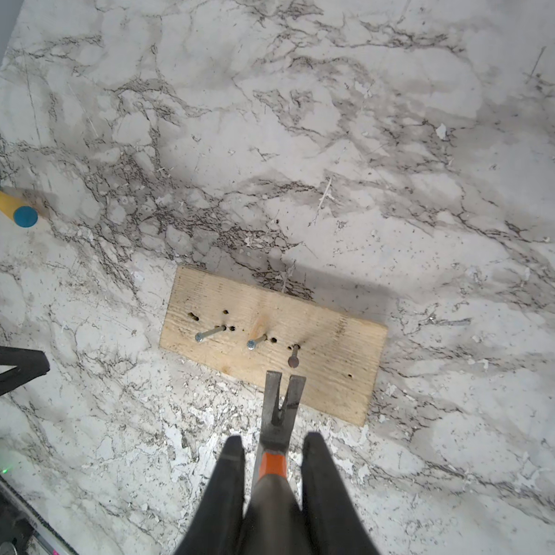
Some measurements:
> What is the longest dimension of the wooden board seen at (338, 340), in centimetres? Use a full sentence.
The object referred to as the wooden board seen at (338, 340) is roughly 19.8 cm long.
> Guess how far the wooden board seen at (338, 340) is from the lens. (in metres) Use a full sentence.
Measured from the camera, the wooden board seen at (338, 340) is 0.265 m away.
